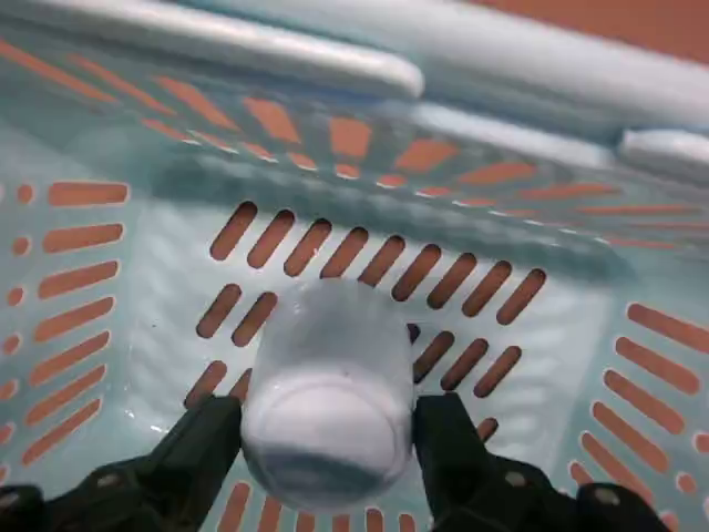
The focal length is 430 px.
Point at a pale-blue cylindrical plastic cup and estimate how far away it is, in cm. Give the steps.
Pixel: (324, 405)
Endpoints: (249, 387), (415, 402)
Size in the image = sqrt((415 - 249)^2 + (402 - 387)^2) = 167 px
Physical size: about 5.0 cm
Distance from the camera = focal length * physical size / size in the image = 430 * 5.0 / 167 = 12.9 cm
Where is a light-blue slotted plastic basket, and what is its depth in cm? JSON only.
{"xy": [101, 278], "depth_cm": 18.5}
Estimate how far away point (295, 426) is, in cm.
12.1
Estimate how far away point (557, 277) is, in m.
0.214
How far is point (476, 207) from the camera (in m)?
0.205
